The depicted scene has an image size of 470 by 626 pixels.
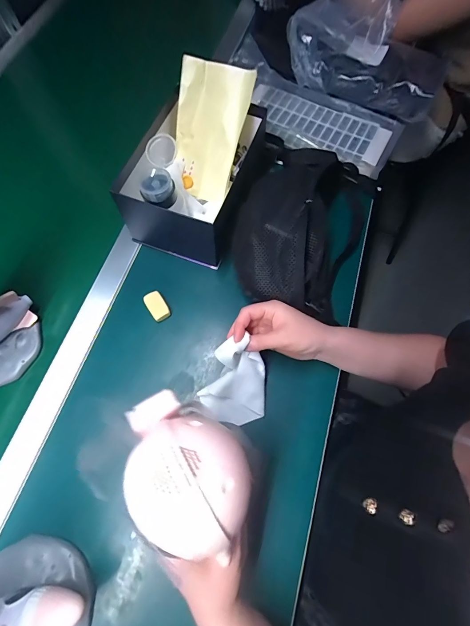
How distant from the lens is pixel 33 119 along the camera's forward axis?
780 millimetres

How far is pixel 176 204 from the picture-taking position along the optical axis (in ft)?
1.443

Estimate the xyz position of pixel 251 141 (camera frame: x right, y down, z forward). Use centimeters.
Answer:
(2.6, -26.8, 48.1)

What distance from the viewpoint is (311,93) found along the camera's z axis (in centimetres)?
56.2

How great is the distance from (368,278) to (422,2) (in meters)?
1.108

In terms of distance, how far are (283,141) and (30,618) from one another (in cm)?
67.7

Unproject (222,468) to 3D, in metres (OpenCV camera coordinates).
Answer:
(-0.008, 0.096, 0.190)

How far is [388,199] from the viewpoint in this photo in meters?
0.999

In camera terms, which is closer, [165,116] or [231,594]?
[231,594]

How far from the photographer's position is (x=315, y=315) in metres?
0.426

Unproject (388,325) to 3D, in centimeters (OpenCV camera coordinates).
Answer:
(80.5, 6.6, 161.7)

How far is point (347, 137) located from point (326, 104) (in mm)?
85

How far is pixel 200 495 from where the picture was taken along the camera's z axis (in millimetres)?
175

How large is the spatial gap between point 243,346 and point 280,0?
2.381ft

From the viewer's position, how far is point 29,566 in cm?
33.3

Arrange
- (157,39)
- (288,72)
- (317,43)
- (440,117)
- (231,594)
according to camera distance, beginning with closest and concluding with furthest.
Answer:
1. (231,594)
2. (317,43)
3. (288,72)
4. (440,117)
5. (157,39)

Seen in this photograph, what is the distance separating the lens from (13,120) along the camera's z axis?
2.484ft

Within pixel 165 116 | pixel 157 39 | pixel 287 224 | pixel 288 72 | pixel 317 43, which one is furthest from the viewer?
pixel 157 39

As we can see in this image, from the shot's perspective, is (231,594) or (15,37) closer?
(231,594)

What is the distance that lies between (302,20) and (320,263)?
0.415m

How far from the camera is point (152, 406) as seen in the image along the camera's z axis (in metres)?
0.233

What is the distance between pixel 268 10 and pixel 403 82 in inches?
14.28

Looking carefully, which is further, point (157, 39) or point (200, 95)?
point (157, 39)
